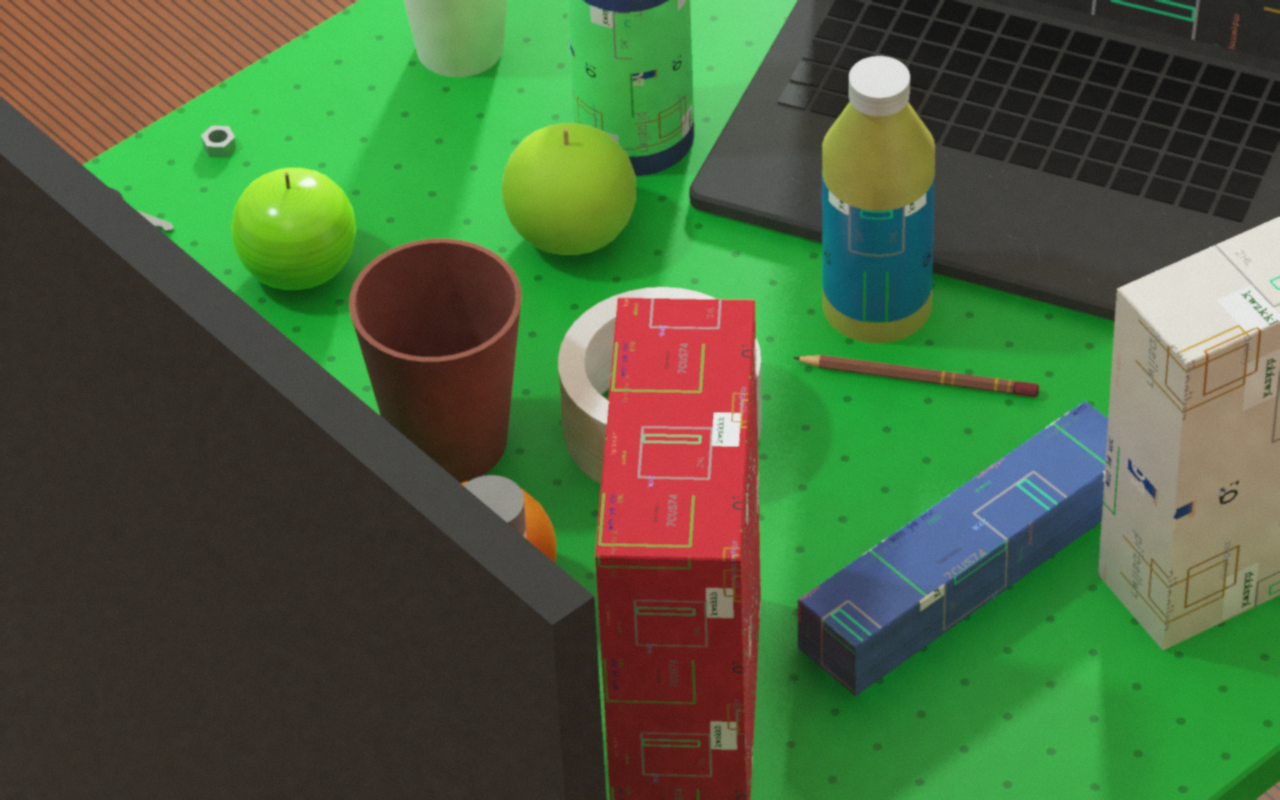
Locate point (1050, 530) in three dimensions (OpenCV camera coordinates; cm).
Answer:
(20.2, 6.4, 218.5)

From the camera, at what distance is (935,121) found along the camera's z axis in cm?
240.1

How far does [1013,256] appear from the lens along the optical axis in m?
2.330

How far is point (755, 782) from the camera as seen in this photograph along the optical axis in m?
2.111

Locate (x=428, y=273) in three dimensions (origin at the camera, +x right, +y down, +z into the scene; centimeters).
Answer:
(-10.6, -6.4, 223.2)

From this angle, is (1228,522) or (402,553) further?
(1228,522)

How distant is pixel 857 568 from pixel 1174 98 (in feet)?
1.311

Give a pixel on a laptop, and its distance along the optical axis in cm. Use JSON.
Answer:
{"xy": [1030, 132], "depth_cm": 239.3}

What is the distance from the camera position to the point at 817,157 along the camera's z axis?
93.95 inches

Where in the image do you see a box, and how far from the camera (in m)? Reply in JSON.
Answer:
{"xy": [680, 550], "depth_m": 1.932}

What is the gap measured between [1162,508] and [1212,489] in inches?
1.00

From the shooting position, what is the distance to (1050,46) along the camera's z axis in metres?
2.441

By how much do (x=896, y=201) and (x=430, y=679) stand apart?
23.90 inches

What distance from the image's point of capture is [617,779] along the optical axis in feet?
6.707

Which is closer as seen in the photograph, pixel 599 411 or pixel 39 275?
pixel 39 275

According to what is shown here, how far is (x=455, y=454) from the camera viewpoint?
222.8 centimetres

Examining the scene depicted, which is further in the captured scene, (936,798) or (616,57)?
(616,57)

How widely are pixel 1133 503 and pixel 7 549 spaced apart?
0.535 meters

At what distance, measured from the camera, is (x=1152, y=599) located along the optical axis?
2146 mm
